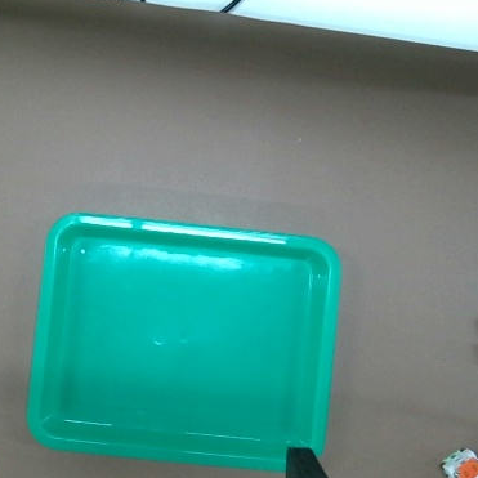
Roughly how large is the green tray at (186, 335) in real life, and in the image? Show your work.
Real size ≈ 33.2 cm
Edge pixels: (36, 327), (332, 359)
Apparent size = √((332 − 36)² + (359 − 327)²) = 298 px
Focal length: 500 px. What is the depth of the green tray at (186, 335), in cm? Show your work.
Distance from the camera = focal length × real size ÷ apparent size = 500 × 33.2 ÷ 298 = 55.7 cm
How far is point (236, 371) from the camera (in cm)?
58.5
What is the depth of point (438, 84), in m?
0.60
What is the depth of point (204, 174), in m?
0.59
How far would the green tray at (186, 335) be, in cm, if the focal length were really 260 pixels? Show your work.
Distance from the camera = focal length × real size ÷ apparent size = 260 × 33.2 ÷ 298 = 29.0 cm
